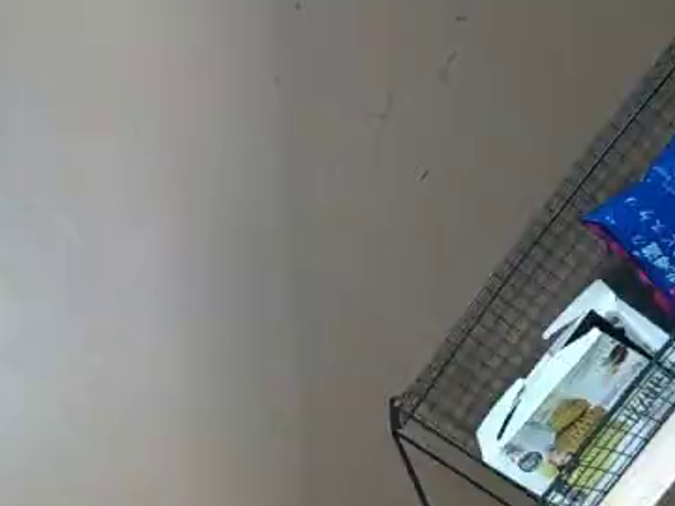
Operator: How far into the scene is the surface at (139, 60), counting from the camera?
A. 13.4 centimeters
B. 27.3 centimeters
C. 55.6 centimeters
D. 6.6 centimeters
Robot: C
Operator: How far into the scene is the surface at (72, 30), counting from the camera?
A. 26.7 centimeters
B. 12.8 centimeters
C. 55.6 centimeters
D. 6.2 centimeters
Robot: C
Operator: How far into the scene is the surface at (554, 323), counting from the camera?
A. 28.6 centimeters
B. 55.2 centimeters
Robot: B
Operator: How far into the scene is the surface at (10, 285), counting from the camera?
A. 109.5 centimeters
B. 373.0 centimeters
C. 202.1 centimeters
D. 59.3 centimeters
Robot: D
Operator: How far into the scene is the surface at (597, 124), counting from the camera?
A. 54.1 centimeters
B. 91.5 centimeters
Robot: A
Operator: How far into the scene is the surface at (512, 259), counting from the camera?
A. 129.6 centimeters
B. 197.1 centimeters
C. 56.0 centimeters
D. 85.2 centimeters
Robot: C
